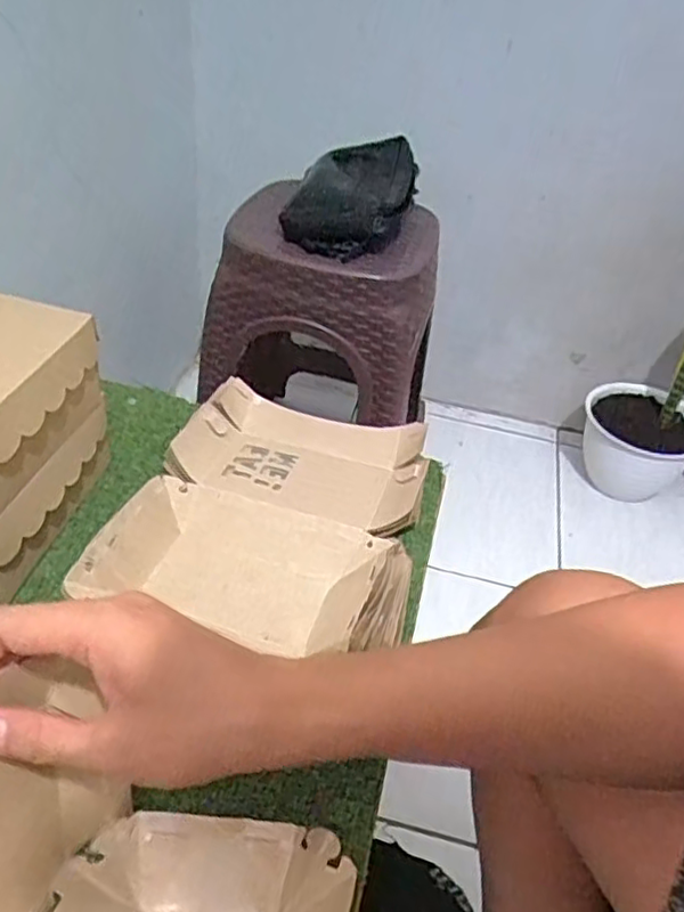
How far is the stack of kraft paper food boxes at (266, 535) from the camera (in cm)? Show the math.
Opposite edges: (78, 557), (402, 635)
True size ~ 25.3 cm
Size in pixels = sqrt((402 - 78)**2 + (635 - 557)**2) = 333 px
Focal length ~ 730 px
Depth = focal length * true size / size in pixels = 730 * 25.3 / 333 = 55.5 cm
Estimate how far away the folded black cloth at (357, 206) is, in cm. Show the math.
Opposite edges: (286, 203), (412, 202)
True size ~ 17.0 cm
Size in pixels = sqrt((412 - 286)**2 + (203 - 202)**2) = 126 px
Depth = focal length * true size / size in pixels = 730 * 17.0 / 126 = 98.5 cm
